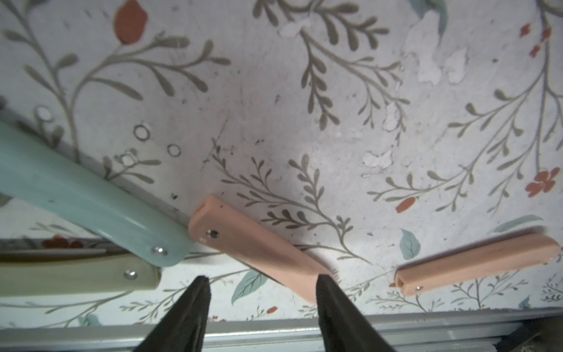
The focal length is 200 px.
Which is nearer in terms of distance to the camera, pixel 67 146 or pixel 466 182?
pixel 67 146

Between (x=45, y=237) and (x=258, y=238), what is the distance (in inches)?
3.70

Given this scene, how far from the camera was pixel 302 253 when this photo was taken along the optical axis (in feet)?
0.357

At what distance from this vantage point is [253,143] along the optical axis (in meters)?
0.078

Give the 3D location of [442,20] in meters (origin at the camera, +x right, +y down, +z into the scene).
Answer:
(0.059, -0.049, 0.066)

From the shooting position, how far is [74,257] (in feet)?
0.303

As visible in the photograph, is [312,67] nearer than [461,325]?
Yes

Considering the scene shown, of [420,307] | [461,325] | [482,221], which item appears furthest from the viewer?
[461,325]

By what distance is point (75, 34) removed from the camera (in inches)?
2.24

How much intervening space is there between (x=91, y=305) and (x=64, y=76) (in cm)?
12.3

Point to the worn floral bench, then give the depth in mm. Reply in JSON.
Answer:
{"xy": [304, 106], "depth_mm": 74}

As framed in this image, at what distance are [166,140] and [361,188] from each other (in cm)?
8.8

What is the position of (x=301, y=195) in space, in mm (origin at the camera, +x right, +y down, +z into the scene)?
(15, 9, 92)

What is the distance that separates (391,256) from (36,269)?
186 millimetres

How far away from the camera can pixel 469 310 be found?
18.3 centimetres

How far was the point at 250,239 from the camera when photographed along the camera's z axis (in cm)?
9.3

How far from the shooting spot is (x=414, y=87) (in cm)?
7.6

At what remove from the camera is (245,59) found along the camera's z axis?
0.065m

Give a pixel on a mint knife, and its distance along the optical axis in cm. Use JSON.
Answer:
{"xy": [91, 201], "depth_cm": 7.6}

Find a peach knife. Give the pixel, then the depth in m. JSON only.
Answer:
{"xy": [253, 243], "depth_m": 0.094}
